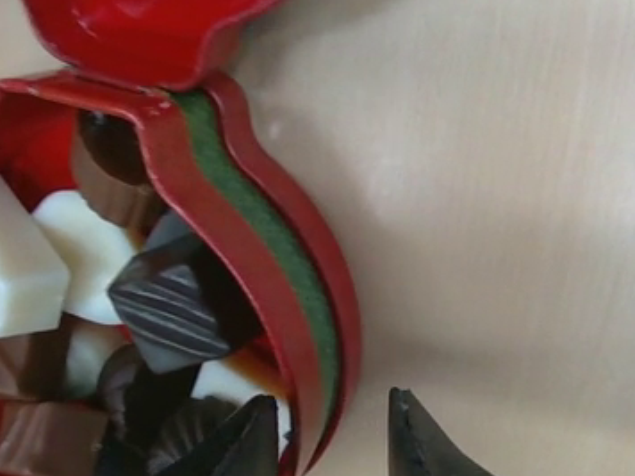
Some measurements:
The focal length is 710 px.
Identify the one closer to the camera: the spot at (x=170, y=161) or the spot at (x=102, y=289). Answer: the spot at (x=170, y=161)
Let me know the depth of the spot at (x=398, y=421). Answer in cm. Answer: 12.2 centimetres
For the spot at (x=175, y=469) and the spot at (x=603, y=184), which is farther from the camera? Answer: the spot at (x=603, y=184)
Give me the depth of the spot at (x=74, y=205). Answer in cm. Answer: 17.4 centimetres
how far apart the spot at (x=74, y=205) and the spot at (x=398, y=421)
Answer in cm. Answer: 9.8 centimetres
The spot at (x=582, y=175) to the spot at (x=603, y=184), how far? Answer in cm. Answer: 0.5 centimetres
